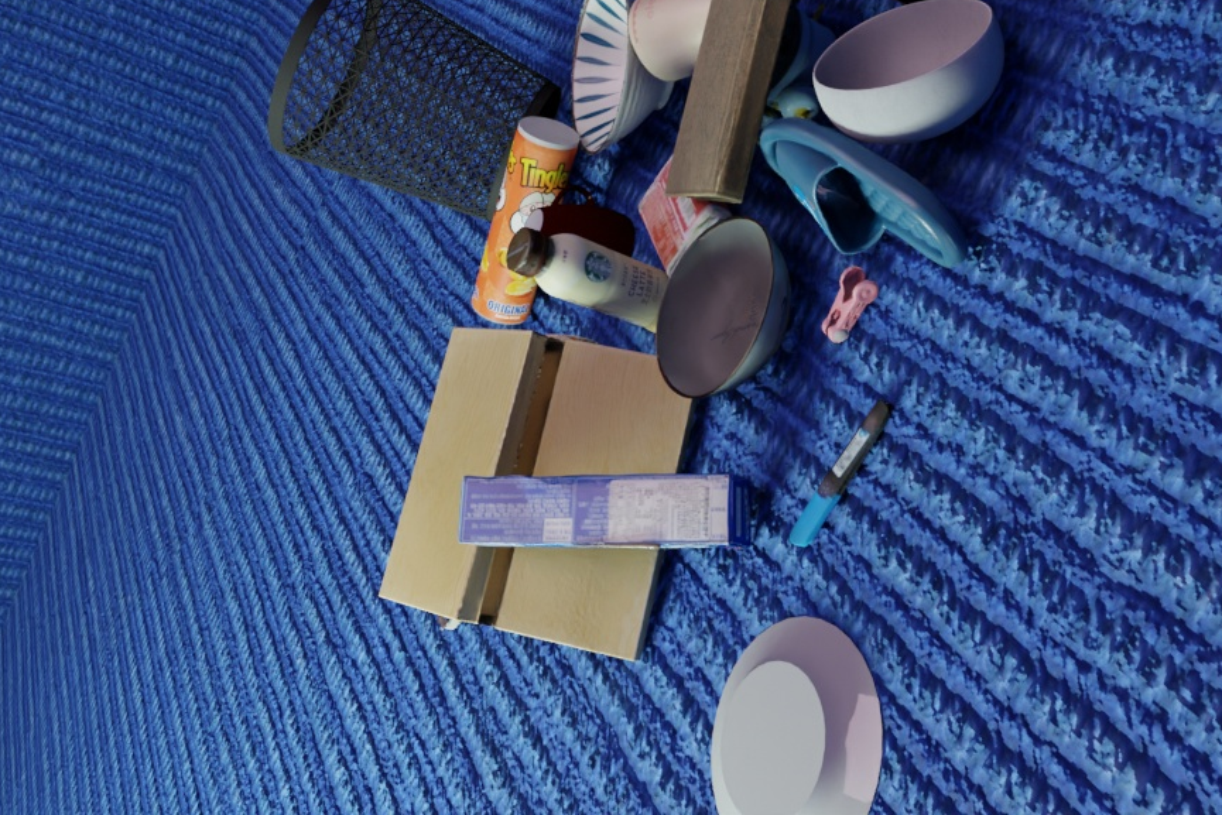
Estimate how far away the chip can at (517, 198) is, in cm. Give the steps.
Edges: (552, 119), (492, 323)
True size across the view ≈ 21.7 cm
Apparent size = sqrt((552 - 492)^2 + (323 - 119)^2) = 213 px
Focal length ≈ 1300 px
Depth = focal length * true size / apparent size = 1300 * 21.7 / 213 = 132.4 cm
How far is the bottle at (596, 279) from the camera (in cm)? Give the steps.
Edges: (508, 246), (661, 300)
True size across the view ≈ 14.1 cm
Apparent size = sqrt((661 - 508)^2 + (300 - 246)^2) = 162 px
Depth = focal length * true size / apparent size = 1300 * 14.1 / 162 = 113.1 cm
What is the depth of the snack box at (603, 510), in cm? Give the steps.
Edges: (459, 510), (749, 510)
True size across the view ≈ 22.4 cm
Apparent size = 749 - 459 = 290 px
Depth = focal length * true size / apparent size = 1300 * 22.4 / 290 = 100.4 cm
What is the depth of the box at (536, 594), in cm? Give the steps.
Edges: (572, 338), (510, 633)
True size across the view ≈ 25.6 cm
Apparent size = sqrt((572 - 510)^2 + (633 - 338)^2) = 301 px
Depth = focal length * true size / apparent size = 1300 * 25.6 / 301 = 110.6 cm
